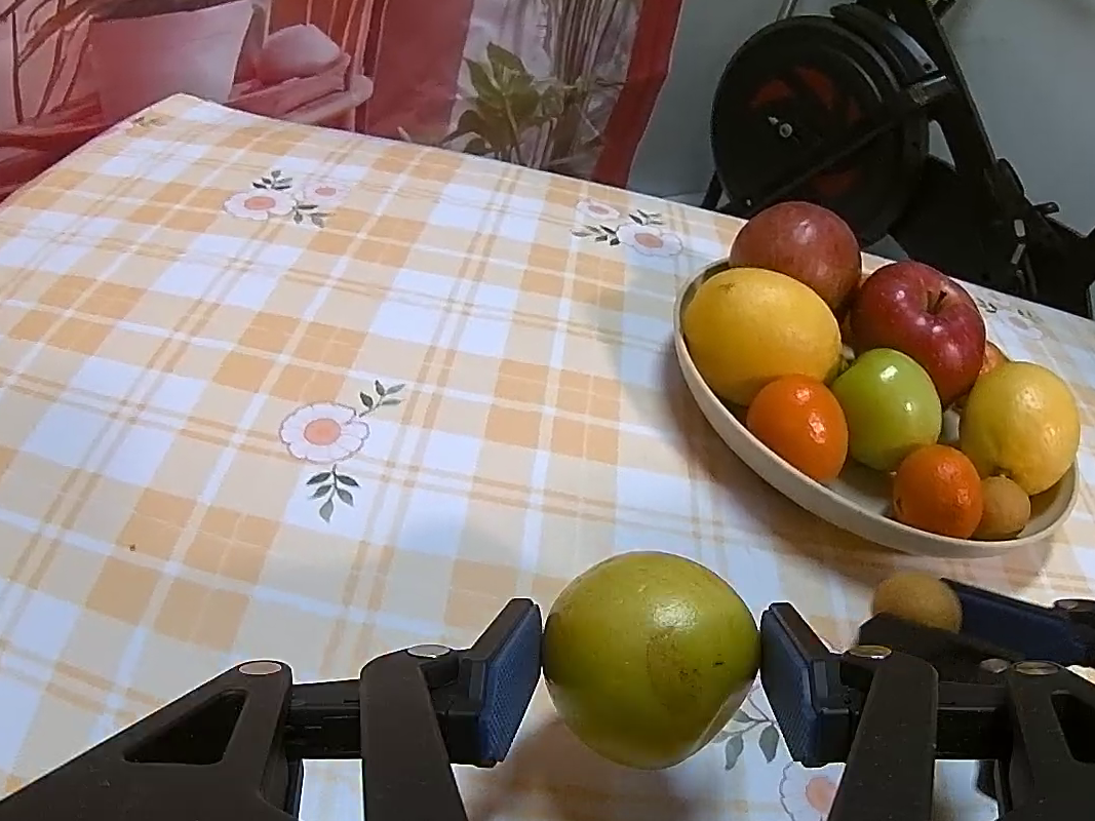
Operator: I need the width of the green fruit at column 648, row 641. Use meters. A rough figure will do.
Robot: approximately 0.04 meters
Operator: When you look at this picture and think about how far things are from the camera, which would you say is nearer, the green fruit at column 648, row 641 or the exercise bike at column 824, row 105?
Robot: the green fruit
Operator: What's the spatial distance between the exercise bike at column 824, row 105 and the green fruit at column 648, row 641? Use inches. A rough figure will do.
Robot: approximately 54 inches
